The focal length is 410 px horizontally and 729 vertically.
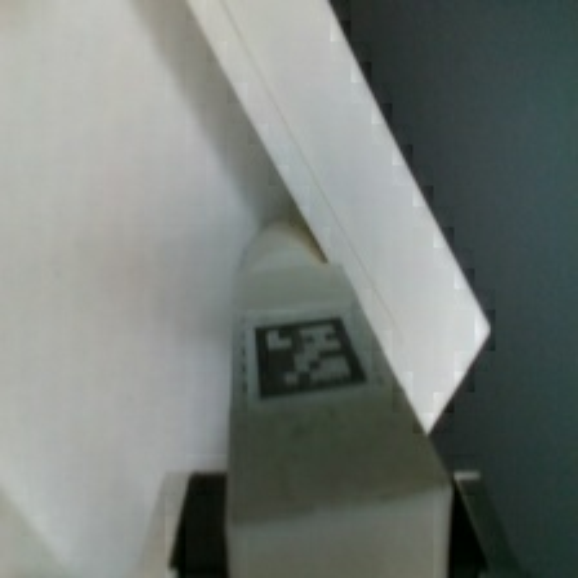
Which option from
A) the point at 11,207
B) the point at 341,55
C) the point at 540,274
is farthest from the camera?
the point at 540,274

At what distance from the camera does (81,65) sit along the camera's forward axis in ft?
0.420

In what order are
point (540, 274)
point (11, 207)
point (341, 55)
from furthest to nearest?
1. point (540, 274)
2. point (11, 207)
3. point (341, 55)

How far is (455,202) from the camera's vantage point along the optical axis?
0.147 meters

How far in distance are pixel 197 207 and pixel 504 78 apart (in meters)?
0.108

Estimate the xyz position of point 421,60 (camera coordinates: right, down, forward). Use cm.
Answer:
(4.4, -4.3, 13.9)

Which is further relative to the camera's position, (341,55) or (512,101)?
(512,101)

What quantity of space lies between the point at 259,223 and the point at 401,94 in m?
0.055

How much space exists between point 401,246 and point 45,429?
0.421ft

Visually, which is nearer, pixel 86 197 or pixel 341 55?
pixel 341 55

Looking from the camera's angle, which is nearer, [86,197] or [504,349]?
[86,197]

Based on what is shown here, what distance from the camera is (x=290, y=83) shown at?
10.9 centimetres

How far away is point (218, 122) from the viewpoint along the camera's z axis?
0.133 m

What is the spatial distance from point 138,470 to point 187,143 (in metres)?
0.071

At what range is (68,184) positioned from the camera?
0.438 feet

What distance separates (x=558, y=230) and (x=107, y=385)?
6.60 inches

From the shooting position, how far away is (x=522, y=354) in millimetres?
158

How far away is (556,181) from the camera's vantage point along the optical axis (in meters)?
0.149

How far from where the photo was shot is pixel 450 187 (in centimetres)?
14.6

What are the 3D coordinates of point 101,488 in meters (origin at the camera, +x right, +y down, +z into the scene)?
(-0.071, 0.043, 0.151)

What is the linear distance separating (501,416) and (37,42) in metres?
0.180

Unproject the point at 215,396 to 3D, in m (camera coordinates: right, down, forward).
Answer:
(-0.028, 0.023, 0.148)

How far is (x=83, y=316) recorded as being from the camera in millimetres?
141
